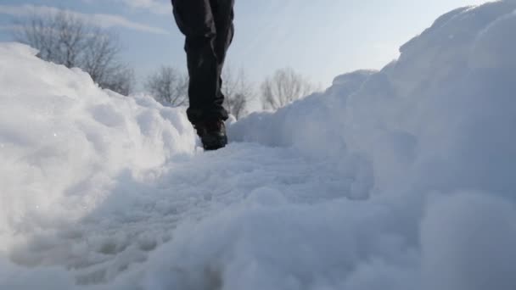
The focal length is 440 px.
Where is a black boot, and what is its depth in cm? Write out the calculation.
Pixel: (212, 134)
Opposite edges: (198, 123), (225, 146)
Apparent size = sqrt((225 - 198)**2 + (146 - 123)**2) = 35 px
Physical size ~ 15.5 cm
Depth = focal length * physical size / apparent size = 440 * 15.5 / 35 = 194.9 cm
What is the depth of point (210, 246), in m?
0.827
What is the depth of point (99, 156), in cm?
125.1
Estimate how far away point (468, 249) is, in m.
0.730
